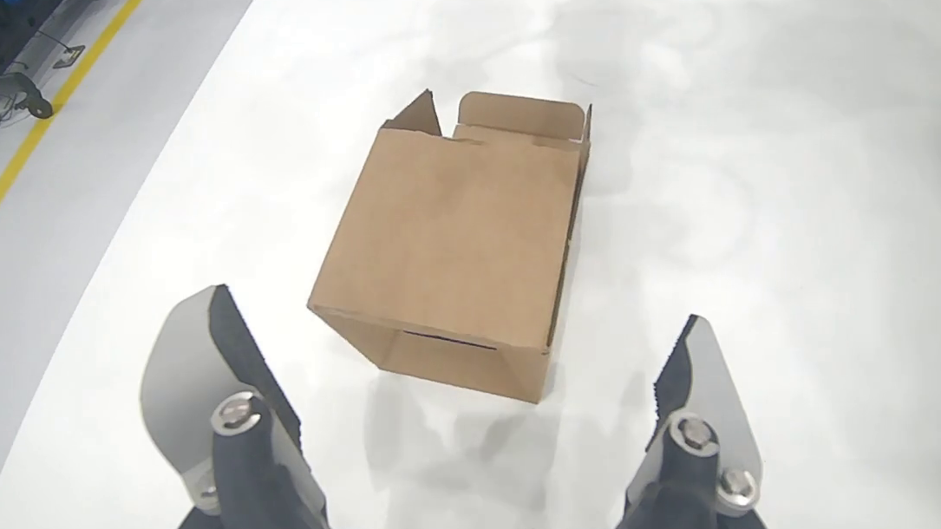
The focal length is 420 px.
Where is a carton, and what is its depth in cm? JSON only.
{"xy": [455, 241], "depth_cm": 13.6}
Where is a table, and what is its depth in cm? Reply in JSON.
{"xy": [725, 182], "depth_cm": 23.3}
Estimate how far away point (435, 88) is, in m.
0.28
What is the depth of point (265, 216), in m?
0.25
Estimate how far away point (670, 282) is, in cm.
21.0
